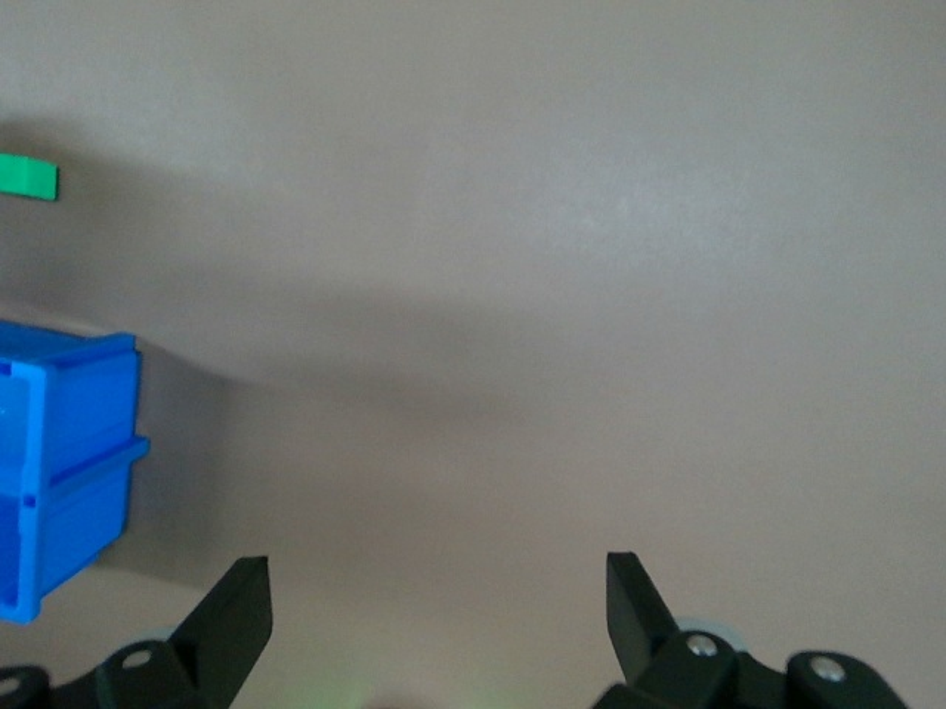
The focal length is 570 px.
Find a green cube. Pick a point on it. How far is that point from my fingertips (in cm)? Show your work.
Where the fingertips would meet: pixel (439, 565), depth ≈ 16.4 cm
Green cube: pixel (27, 177), depth ≈ 56.4 cm
Ahead = object depth - fingertip depth = 56.4 - 16.4 = 40.0 cm
Right of the fingertips ≈ -43.7 cm
Down from the fingertips ≈ -23.8 cm
Straight-line distance = sqrt(ahead^2 + right^2 + down^2) = sqrt(40.0^2 + (-43.7)^2 + (-23.8)^2) = 63.8 cm
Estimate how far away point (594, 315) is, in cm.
56.0
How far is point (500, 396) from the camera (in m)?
0.59
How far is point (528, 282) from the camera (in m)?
0.56
